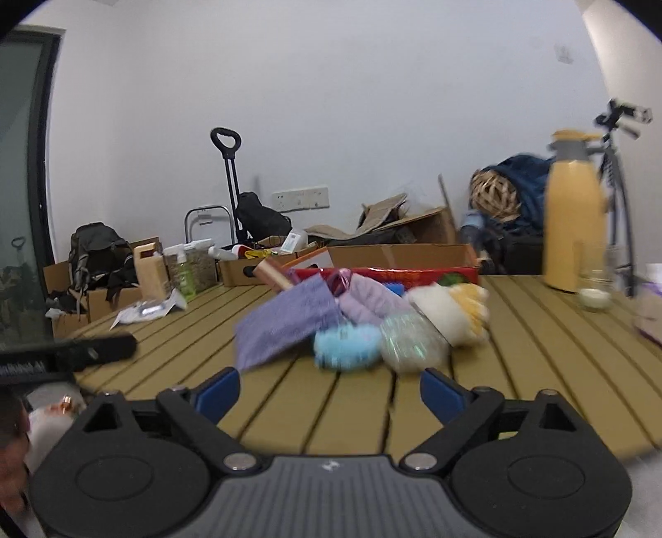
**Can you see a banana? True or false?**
false

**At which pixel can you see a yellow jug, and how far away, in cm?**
[573, 224], 40.7 cm

